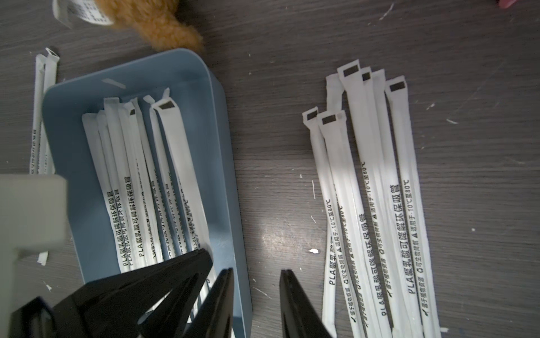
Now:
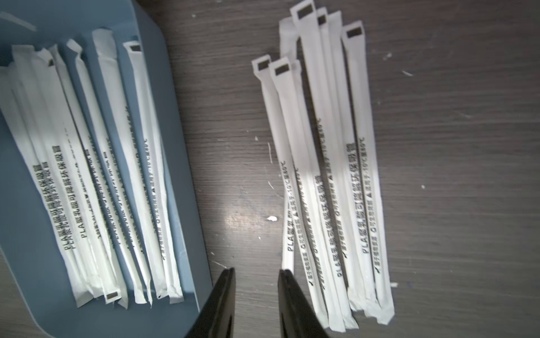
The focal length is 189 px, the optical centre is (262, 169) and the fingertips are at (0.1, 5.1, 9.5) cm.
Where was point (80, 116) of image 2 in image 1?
[149, 154]
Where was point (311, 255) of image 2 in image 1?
[354, 291]
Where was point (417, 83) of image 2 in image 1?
[462, 130]
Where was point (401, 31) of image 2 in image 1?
[444, 85]
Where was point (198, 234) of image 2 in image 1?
[242, 260]
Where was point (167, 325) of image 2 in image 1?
out of view
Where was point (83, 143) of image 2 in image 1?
[150, 175]
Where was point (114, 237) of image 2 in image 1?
[167, 257]
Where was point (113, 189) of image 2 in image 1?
[171, 216]
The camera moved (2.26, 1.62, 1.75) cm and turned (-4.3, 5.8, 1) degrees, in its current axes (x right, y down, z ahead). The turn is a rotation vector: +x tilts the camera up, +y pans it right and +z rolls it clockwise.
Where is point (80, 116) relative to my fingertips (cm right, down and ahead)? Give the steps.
Match in image 1: (149, 154)
Lens distortion: small
Without the rotation = (149, 154) rotated by (4.3, -5.8, -1) degrees = (120, 140)
Parallax in x = 120 - 80 = 40 px
Pixels from centre = 120 - 262 = -142 px
Depth = (focal length * move right - pixels from centre * move ahead) / parallax = (189 * 2.26 - (-142) * 1.75) / 40 = (427.14 - (-248.5)) / 40 = 675.64 / 40 = 16.9 cm
Right of the camera: about -16.2 cm
Down from the camera: about -4.4 cm
From the fingertips = (right, down, depth) - fingertips = (-16.2, -4.4, 16.9) - (0.1, 5.1, 9.5) = (-16.3, -9.5, 7.4) cm
Between the fingers? no
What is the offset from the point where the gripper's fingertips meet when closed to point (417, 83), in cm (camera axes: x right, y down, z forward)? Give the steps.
Match in image 1: (462, 130)
Lens distortion: small, but non-square pixels can throw off triangulation
Estimated depth: about 13.0 cm
Right of the camera: about 10.7 cm
Down from the camera: about -5.5 cm
From the fingertips = (right, down, depth) - fingertips = (10.7, -5.5, 13.0) - (0.1, 5.1, 9.5) = (10.6, -10.6, 3.5) cm
Between the fingers? no
